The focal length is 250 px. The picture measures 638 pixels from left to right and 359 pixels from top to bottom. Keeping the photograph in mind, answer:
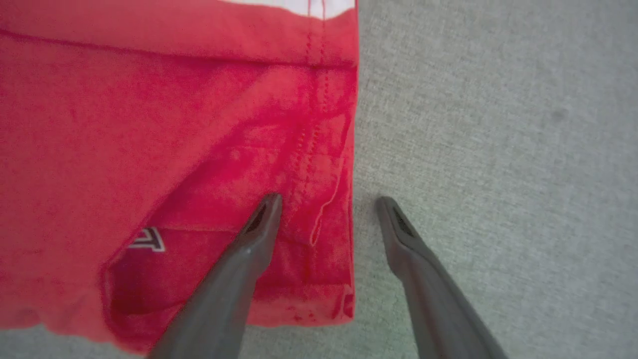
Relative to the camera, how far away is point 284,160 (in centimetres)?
10.1

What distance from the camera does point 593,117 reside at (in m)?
0.109

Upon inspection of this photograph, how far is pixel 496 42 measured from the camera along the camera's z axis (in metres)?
0.108

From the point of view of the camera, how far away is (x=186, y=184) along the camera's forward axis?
0.326 feet

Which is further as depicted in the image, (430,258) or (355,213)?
(355,213)

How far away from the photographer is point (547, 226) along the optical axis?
0.102 metres

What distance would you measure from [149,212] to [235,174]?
0.119ft

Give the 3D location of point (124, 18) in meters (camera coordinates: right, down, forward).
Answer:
(-0.078, -0.064, 0.095)

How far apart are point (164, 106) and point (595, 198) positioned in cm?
19.2

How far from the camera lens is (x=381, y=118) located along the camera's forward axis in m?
0.100

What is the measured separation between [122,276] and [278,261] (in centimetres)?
6.6

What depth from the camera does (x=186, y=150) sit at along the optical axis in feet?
0.322

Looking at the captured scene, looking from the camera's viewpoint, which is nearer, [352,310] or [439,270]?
[439,270]

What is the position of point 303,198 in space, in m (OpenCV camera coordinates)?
(-0.006, 0.008, 0.097)

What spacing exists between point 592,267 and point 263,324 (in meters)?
0.142

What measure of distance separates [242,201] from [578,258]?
0.146 metres

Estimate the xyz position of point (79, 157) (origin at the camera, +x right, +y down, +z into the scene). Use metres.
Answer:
(-0.099, -0.008, 0.099)

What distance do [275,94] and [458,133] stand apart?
0.076 metres

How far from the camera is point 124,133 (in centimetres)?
10.1

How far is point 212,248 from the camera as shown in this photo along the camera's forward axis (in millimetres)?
100
